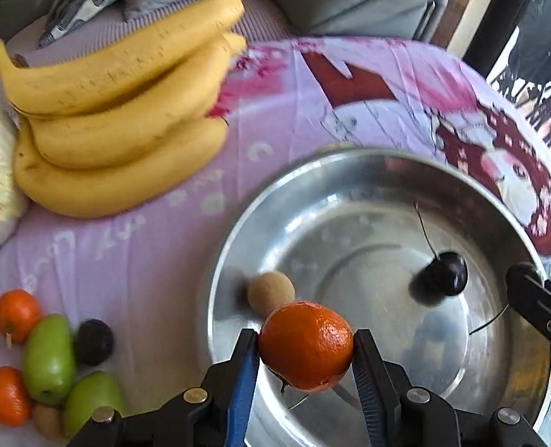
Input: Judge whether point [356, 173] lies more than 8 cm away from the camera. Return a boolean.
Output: True
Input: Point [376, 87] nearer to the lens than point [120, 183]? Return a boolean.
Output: False
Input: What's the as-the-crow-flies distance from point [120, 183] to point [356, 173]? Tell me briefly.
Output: Roughly 16.3 cm in a straight line.
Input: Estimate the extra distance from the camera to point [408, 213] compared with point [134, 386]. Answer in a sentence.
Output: It's 6.6 cm deeper.
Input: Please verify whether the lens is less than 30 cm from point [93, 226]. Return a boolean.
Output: True
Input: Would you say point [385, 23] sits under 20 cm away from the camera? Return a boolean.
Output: False
